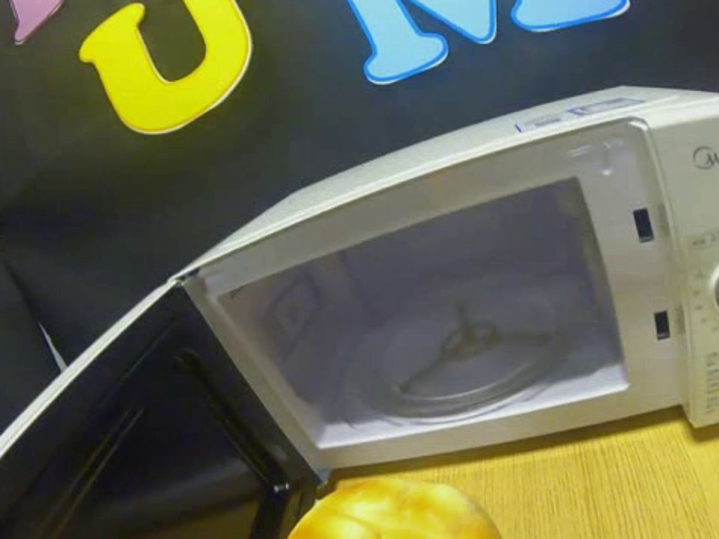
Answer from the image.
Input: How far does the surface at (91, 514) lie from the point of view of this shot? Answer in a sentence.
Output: Its depth is about 183 mm.
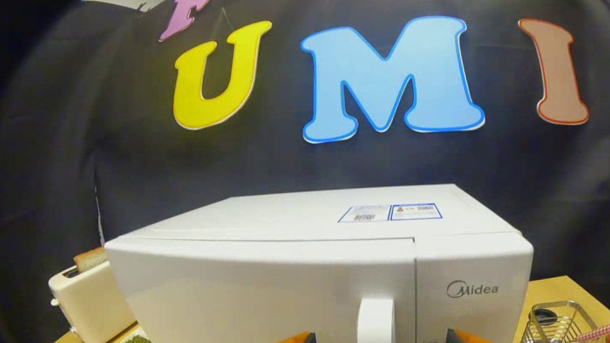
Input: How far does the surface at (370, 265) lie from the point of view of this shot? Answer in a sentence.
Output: Its depth is about 135 mm.
